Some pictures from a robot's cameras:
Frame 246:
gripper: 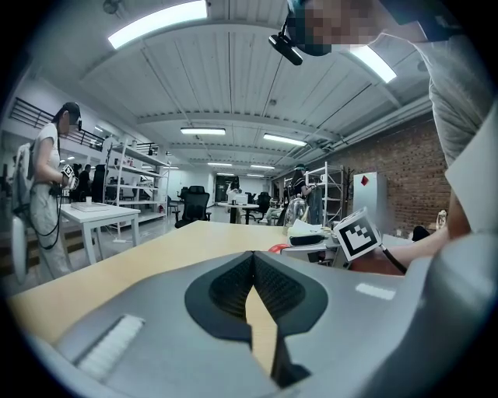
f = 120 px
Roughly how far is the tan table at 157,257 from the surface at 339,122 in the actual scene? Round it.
12 feet.
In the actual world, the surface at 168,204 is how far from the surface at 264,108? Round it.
14 feet.
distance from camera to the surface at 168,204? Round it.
13 feet.
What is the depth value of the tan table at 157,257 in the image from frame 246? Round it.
1 foot.
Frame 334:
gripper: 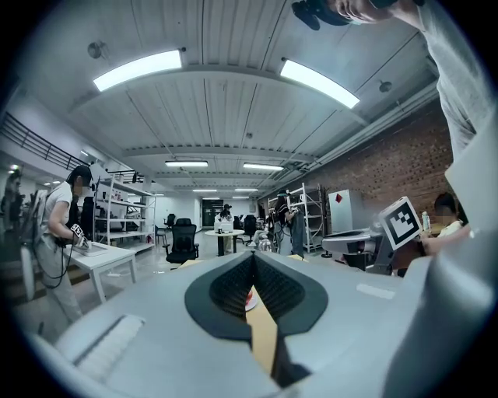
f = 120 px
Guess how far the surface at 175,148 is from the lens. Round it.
8 feet.
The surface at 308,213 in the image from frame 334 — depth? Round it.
12 feet.
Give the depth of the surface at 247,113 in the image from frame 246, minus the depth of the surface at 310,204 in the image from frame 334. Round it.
-3 feet.
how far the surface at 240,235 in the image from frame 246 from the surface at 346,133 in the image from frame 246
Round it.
12 feet.
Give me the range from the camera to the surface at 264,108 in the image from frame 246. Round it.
7 feet.
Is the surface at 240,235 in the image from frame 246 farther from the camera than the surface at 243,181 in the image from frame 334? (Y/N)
N.
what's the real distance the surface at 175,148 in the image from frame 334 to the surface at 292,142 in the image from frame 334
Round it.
10 feet.
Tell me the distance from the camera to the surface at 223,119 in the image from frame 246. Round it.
8 feet.
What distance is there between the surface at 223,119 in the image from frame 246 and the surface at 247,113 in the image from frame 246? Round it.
2 feet.
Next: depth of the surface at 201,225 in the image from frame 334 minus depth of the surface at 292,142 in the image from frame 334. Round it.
8 feet.
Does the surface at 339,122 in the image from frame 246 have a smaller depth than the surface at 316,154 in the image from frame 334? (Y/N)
Y.
